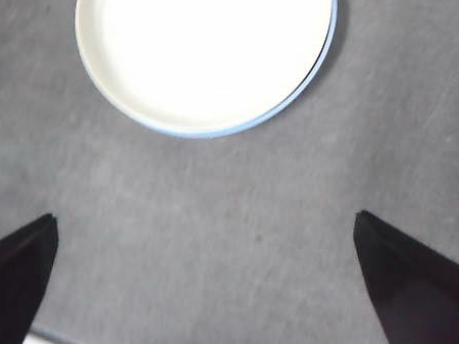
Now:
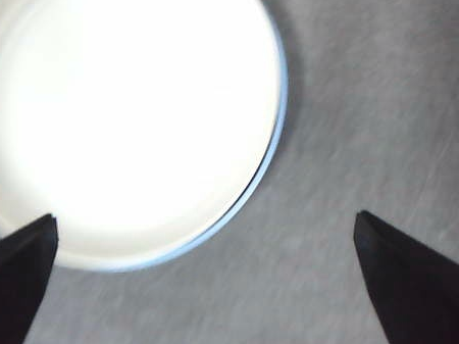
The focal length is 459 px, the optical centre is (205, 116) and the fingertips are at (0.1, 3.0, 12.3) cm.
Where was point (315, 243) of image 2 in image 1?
[348, 139]
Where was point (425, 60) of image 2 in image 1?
[446, 11]
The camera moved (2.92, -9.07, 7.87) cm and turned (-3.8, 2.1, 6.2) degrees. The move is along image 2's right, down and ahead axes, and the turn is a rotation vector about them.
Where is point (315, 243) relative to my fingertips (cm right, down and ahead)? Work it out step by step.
Same point in image 1: (348, 139)
Lens distortion: small
With the camera's turn undone = (348, 139) rotated by (3.8, -2.1, -6.2) degrees = (330, 94)
Parallax in y = 94 - 243 = -149 px
Pixels from centre = 94 - 116 = -22 px
Depth = (focal length · move down - pixels from centre · move ahead) / parallax = (459 · (-9.07) - (-22) · 7.87) / (-149) = (-4163.13 - (-173.14)) / (-149) = -3989.99 / (-149) = 26.8 cm
Right of the camera = (x - centre x) · depth / focal length = (315 - 205) · 26.8 / 459 = 6.4 cm
Down from the camera = (y - centre y) · depth / focal length = (243 - 116) · 26.8 / 459 = 7.4 cm
From the fingertips = (right, down, depth) - fingertips = (6.4, 7.4, 26.8) - (0.1, 3.0, 12.3) = (6.3, 4.4, 14.5) cm
Would closing now pinch that exact spot? no
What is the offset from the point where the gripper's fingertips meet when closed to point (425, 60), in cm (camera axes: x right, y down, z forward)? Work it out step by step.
Same point in image 1: (446, 11)
Lens distortion: small
With the camera's turn undone = (446, 11) rotated by (3.8, -2.1, -6.2) degrees = (415, -44)
Parallax in y = -44 - 60 = -104 px
Pixels from centre = -44 - 116 = -160 px
Depth = (focal length · move down - pixels from centre · move ahead) / parallax = (459 · (-9.07) - (-160) · 7.87) / (-104) = (-4163.13 - (-1259.2)) / (-104) = -2903.93 / (-104) = 27.9 cm
Right of the camera = (x - centre x) · depth / focal length = (425 - 205) · 27.9 / 459 = 13.4 cm
Down from the camera = (y - centre y) · depth / focal length = (60 - 116) · 27.9 / 459 = -3.4 cm
From the fingertips = (right, down, depth) - fingertips = (13.4, -3.4, 27.9) - (0.1, 3.0, 12.3) = (13.3, -6.4, 15.6) cm
Would closing now pinch that exact spot? no
